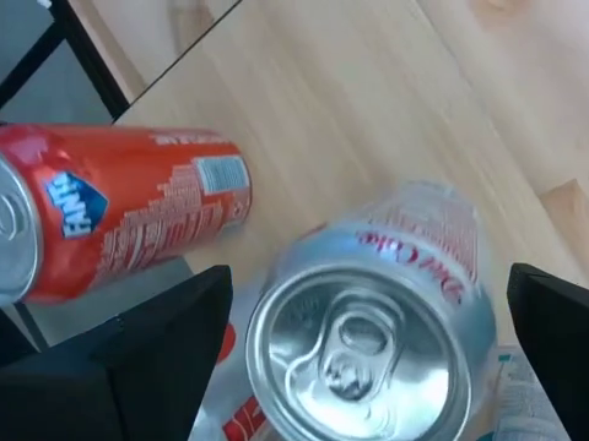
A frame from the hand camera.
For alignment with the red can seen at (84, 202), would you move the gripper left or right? Left
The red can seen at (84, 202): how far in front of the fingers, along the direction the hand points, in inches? 1.0 in
